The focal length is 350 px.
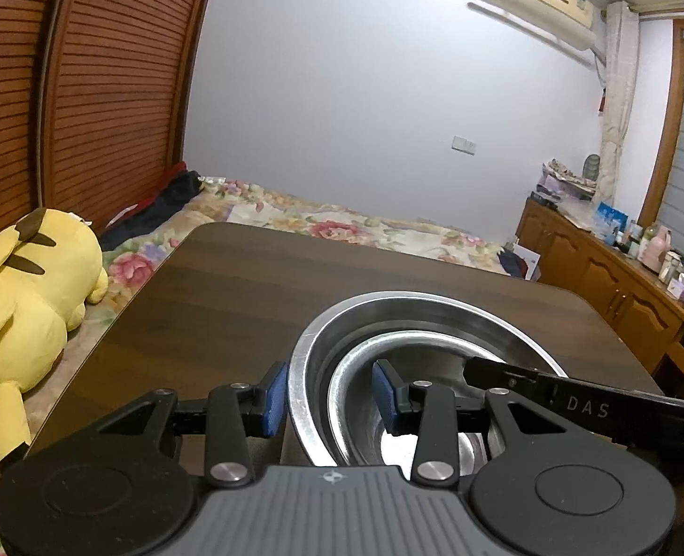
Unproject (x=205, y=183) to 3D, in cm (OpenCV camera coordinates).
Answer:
(-54.7, -38.6, 130.1)

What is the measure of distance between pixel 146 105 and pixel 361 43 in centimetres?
148.2

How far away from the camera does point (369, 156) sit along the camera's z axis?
214.8 cm

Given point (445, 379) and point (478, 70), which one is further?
point (478, 70)

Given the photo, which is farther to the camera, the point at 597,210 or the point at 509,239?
the point at 509,239

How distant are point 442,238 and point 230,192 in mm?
931

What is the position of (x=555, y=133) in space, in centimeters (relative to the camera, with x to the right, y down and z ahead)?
(153.2, -104.1, 200.3)

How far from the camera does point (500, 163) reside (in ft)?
7.00

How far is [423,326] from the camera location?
0.22 m

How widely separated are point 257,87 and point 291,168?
59.1cm

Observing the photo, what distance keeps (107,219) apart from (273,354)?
89.7cm

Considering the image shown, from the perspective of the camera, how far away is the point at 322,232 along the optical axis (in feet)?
4.21

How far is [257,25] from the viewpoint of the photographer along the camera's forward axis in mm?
1739

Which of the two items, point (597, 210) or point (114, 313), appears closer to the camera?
point (114, 313)

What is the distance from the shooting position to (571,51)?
1710mm

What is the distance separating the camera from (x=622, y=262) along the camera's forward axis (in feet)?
4.14

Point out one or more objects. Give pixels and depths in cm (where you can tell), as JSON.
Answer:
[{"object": "yellow plush toy", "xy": [21, 286]}, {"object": "large steel bowl", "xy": [425, 312], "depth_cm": 22.3}, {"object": "flowered bed", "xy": [331, 221], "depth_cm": 141.5}, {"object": "dark wooden table", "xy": [247, 286], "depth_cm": 36.0}, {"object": "smaller steel bowl", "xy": [425, 345], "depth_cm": 21.3}, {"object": "wooden cabinet", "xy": [613, 286], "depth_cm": 130.3}]

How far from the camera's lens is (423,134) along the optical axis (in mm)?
2077
